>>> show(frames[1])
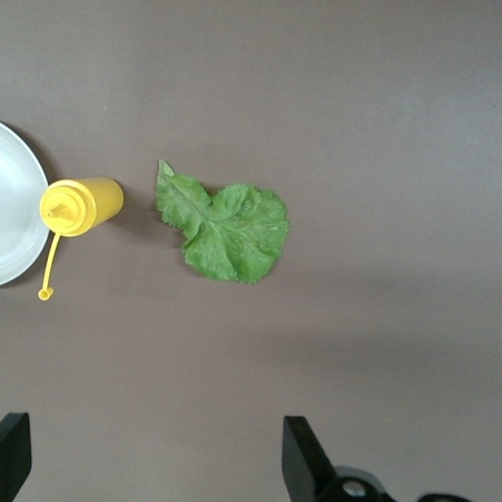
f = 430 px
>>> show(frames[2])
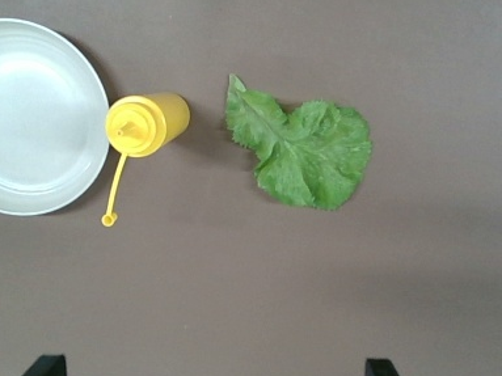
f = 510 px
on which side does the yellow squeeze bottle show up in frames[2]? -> Left
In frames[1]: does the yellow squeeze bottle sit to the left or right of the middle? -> Left
